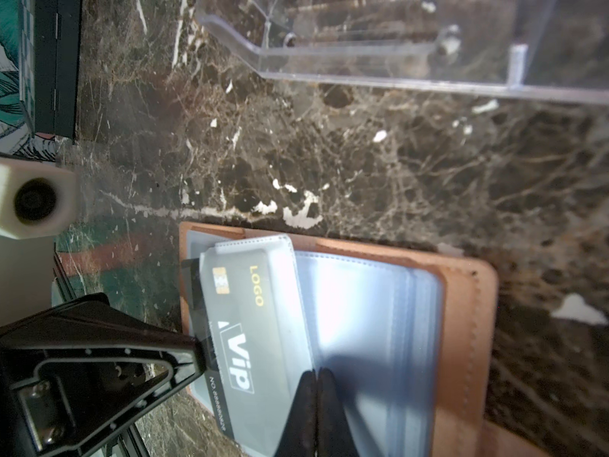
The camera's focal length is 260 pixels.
* **the point at (425, 53) depth:** 7.4 cm
* **sensor-to-point at (223, 355) distance:** 11.5 cm
* **camera range to the point at (13, 242):** 13.1 cm
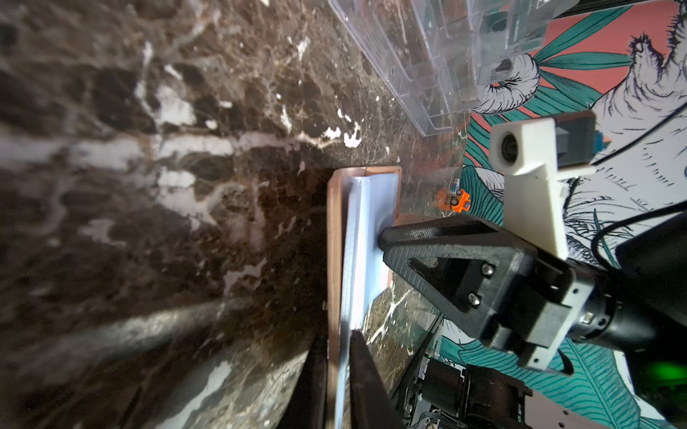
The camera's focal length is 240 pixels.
* **the point at (94, 178) depth:** 5.5 cm
* **sensor-to-point at (144, 329) distance:** 6.8 cm
* **camera range to the point at (199, 170):** 7.4 cm
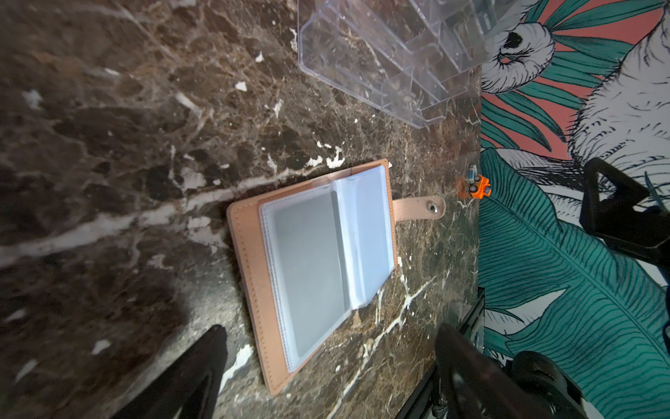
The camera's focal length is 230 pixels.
* **the point at (460, 306) depth:** 46.1 cm
* **sensor-to-point at (311, 31) distance:** 15.4 cm
* **camera range to the point at (512, 24):** 61.2 cm
